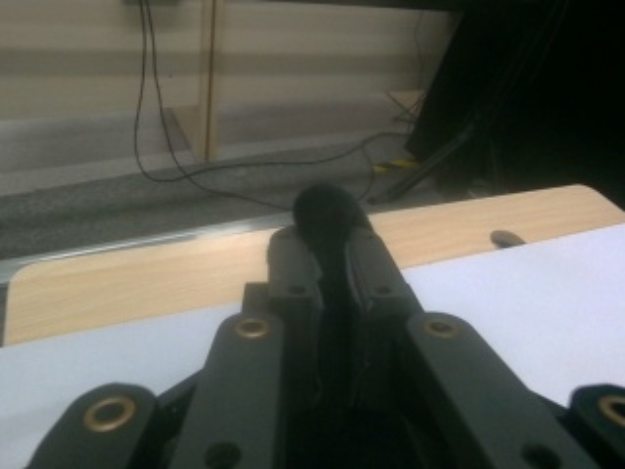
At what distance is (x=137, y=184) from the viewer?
141.7cm

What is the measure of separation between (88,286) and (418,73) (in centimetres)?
171.5

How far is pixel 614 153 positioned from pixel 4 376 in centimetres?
151.2

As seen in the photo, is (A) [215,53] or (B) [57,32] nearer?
(B) [57,32]

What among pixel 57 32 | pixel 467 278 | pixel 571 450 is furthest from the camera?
pixel 57 32

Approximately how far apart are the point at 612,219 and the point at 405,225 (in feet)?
1.090

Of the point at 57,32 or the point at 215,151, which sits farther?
the point at 215,151

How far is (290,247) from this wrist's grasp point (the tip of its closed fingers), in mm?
14

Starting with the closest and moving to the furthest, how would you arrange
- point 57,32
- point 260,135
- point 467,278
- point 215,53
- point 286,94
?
point 467,278
point 57,32
point 215,53
point 286,94
point 260,135

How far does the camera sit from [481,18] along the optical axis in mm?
1303

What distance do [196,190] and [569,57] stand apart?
48.85 inches

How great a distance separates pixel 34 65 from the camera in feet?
3.514

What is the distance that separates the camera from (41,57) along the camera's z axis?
3.511 ft

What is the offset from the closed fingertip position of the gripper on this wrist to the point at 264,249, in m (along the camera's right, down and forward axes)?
(-0.054, 0.009, 0.336)

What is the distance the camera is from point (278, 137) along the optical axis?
5.954 feet

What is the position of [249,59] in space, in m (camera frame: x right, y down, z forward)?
(-0.212, -0.581, 1.387)

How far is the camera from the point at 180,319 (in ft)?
1.120

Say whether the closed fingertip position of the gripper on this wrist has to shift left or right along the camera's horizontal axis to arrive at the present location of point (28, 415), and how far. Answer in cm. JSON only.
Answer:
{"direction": "left", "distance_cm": 18.9}

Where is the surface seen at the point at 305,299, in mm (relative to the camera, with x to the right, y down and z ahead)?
(-1, 12, 79)

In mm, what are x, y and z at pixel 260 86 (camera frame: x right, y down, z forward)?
(-185, -520, 1478)

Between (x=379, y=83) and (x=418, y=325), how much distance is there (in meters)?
1.788

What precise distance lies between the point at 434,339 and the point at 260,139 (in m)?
1.776

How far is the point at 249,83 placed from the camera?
1.447m

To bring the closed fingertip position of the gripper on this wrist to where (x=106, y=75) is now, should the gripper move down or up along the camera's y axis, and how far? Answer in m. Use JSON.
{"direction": "up", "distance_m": 0.471}

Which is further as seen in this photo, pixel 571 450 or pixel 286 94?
pixel 286 94

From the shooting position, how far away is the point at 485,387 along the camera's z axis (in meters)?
0.059

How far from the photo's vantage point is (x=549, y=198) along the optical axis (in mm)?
644
